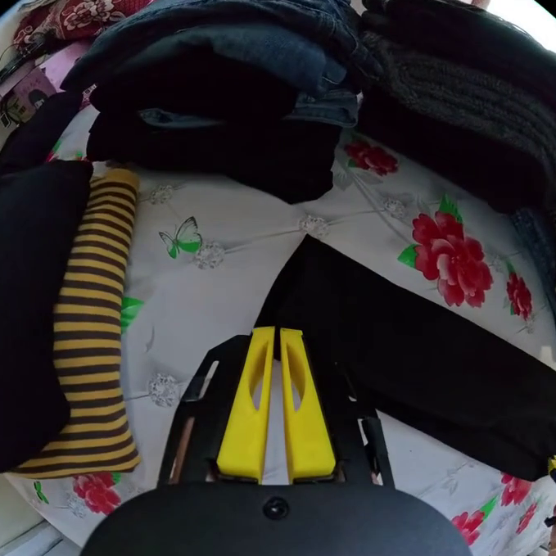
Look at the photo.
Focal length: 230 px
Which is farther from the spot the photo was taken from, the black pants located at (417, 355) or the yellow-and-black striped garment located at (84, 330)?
black pants
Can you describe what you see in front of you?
My gripper is over a white surface covered in floral fabric, with a folded black piece of clothing in front of it and piles of folded clothes, including denim and a striped item, around it.
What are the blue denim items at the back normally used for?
They are normally worn as clothing.
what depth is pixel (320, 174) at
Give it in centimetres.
23
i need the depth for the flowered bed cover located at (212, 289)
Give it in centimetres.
20
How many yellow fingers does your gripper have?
Two yellow fingers.
